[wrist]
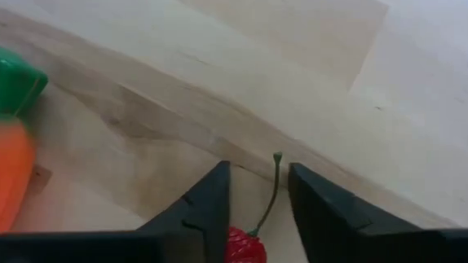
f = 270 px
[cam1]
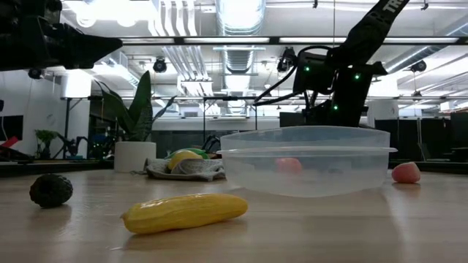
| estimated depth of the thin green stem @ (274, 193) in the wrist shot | 11.6 cm |
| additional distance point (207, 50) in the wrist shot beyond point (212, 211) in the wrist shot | 4.8 cm |
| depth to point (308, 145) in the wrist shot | 11.9 cm |
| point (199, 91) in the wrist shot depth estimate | 11.7 cm |
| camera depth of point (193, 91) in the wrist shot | 11.6 cm |
